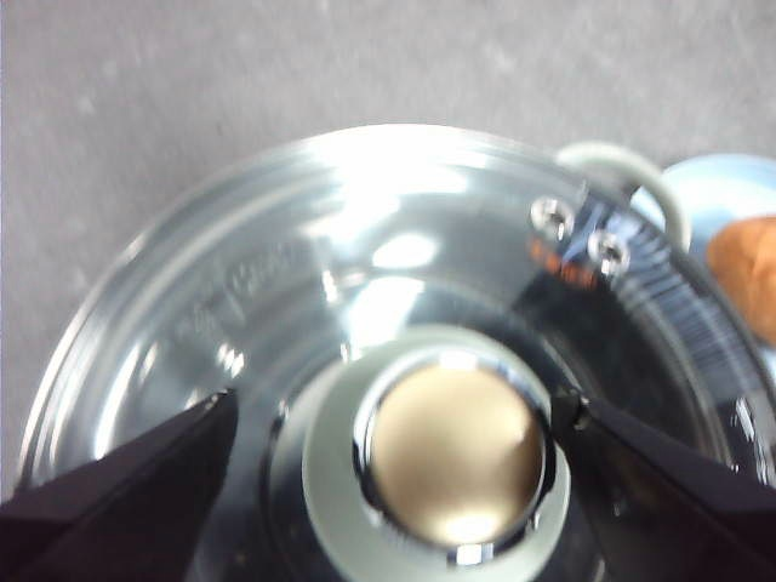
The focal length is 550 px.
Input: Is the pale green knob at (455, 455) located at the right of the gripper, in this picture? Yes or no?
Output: yes
